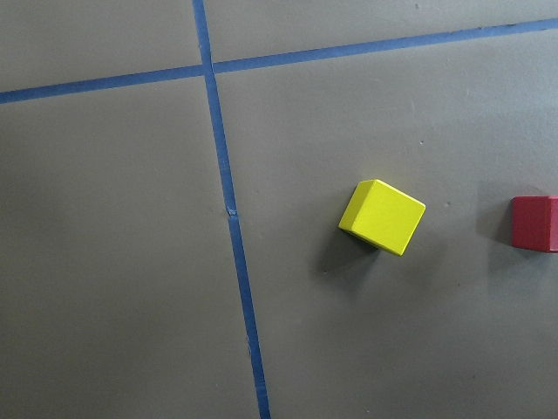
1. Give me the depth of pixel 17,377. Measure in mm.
~361 mm
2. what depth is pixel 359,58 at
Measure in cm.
~38.2 cm
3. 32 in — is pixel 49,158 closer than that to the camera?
Yes
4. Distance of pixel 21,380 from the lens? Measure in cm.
~36.2 cm
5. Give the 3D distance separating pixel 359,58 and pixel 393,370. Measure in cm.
~29.9 cm
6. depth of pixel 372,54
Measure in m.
~0.383 m
